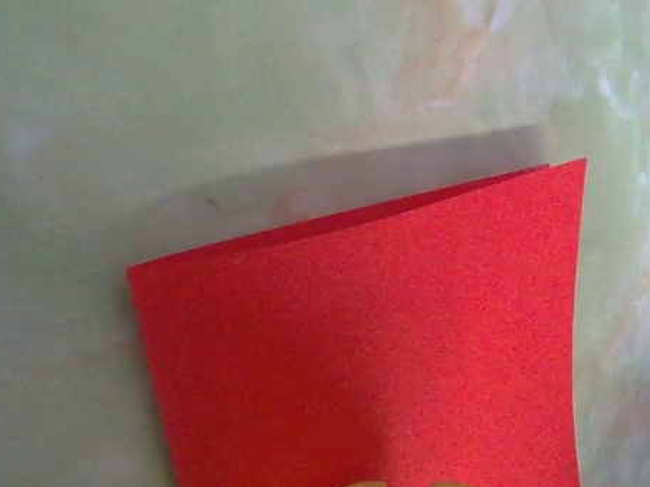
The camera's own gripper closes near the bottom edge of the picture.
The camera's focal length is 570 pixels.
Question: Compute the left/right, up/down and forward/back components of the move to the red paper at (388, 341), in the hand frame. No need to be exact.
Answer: The displacement from the fingertips to the red paper in the end-effector frame is 0 centimetres left, 2 centimetres up and 1 centimetre forward.

